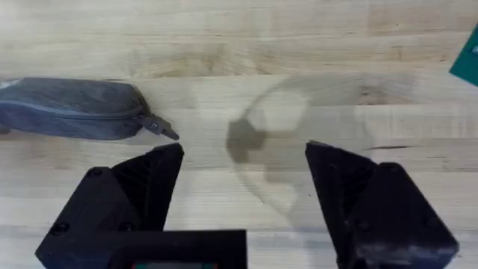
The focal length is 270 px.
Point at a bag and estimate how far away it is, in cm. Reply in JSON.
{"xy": [90, 109], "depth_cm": 33.0}
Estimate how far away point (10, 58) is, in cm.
42.3
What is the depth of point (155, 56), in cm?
39.7
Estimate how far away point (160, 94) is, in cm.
40.0
